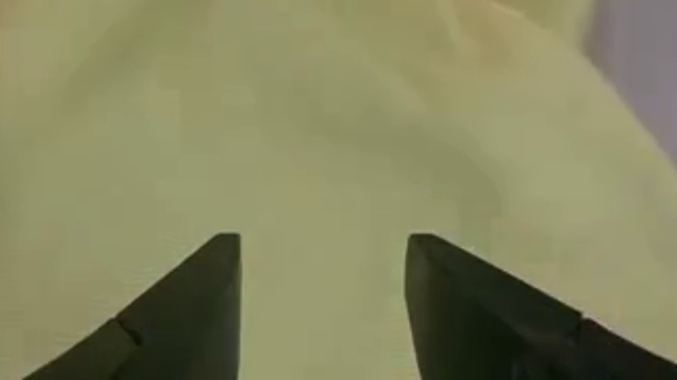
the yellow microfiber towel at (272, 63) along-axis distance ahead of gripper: 131 millimeters
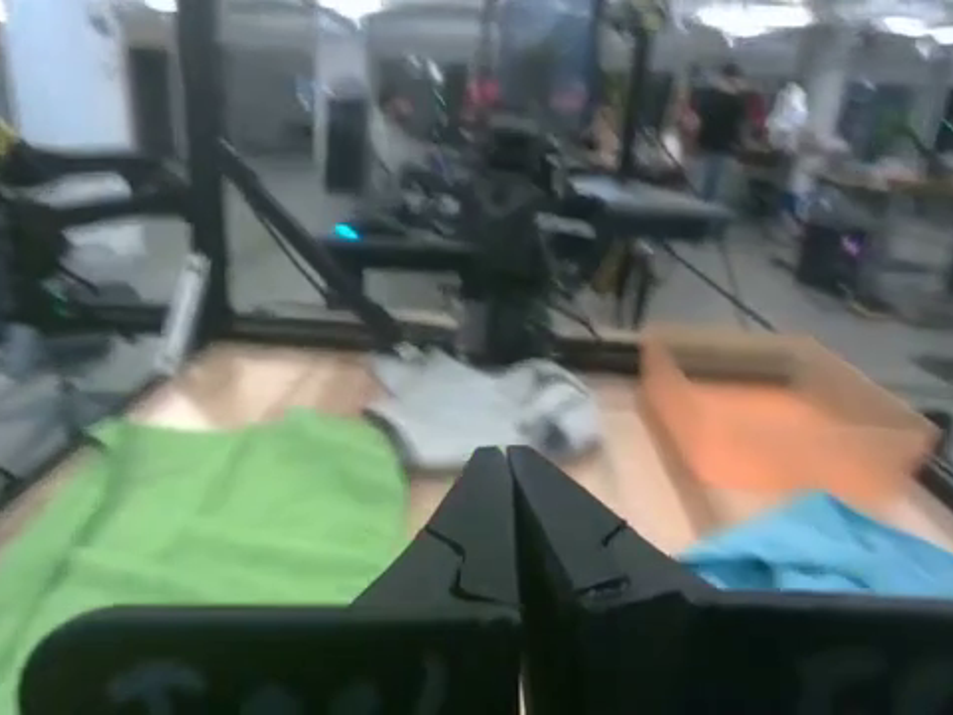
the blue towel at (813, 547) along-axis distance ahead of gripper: 256 millimeters
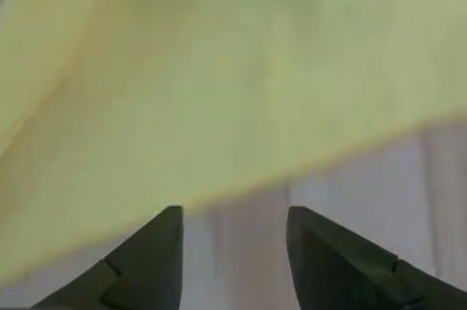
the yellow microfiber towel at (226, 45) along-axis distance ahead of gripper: 117 millimeters
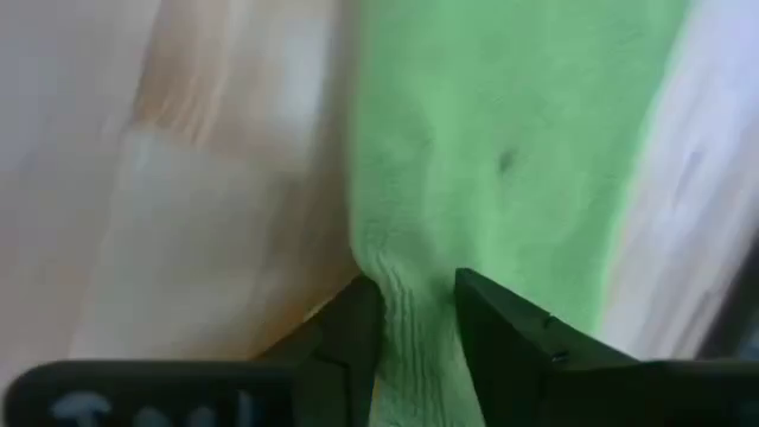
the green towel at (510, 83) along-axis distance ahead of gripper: 44 millimeters
